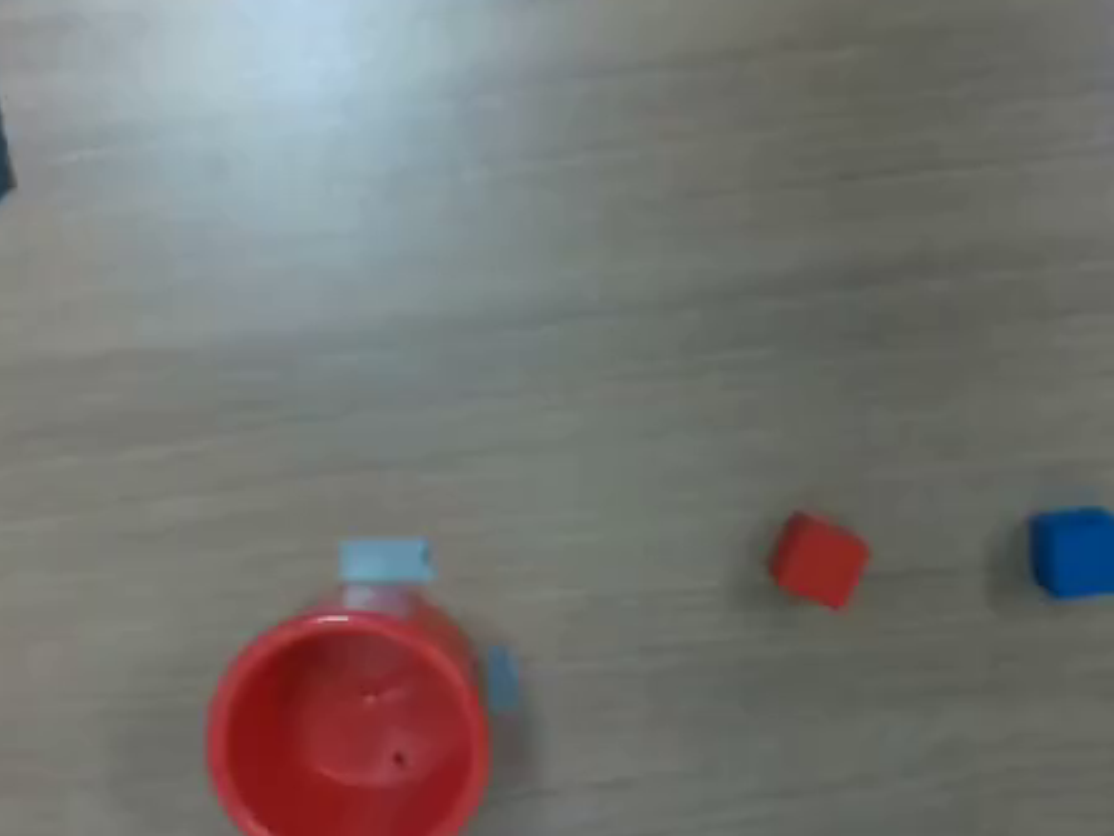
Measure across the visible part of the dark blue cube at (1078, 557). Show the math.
True size ≈ 3.2 cm
Endpoints: (1075, 508), (1082, 596)
Apparent size = √((1082 - 1075)² + (596 - 508)²) = 88 px
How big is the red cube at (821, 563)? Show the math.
True size ≈ 3.1 cm
Endpoints: (776, 543), (856, 578)
Apparent size = √((856 - 776)² + (578 - 543)²) = 87 px
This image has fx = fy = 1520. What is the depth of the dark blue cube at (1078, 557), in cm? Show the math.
Depth = focal length · true size / apparent size = 1520 · 3.2 / 88 = 55.3 cm
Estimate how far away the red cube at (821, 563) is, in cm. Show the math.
Depth = focal length · true size / apparent size = 1520 · 3.1 / 87 = 54.2 cm
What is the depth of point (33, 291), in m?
0.55
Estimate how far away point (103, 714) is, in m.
0.59
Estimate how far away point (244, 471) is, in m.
0.57
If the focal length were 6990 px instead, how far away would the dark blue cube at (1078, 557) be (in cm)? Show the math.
Depth = focal length · true size / apparent size = 6990 · 3.2 / 88 = 254.2 cm
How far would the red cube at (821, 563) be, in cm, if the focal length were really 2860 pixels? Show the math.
Depth = focal length · true size / apparent size = 2860 · 3.1 / 87 = 101.9 cm
